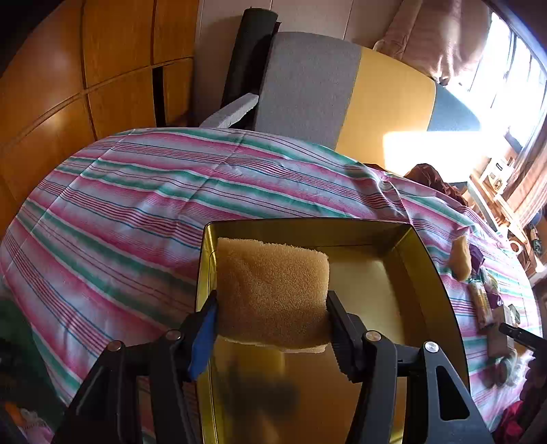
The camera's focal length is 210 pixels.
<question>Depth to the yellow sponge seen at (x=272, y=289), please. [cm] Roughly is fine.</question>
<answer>11 cm</answer>
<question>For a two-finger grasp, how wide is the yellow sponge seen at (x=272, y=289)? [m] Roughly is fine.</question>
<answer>0.06 m</answer>
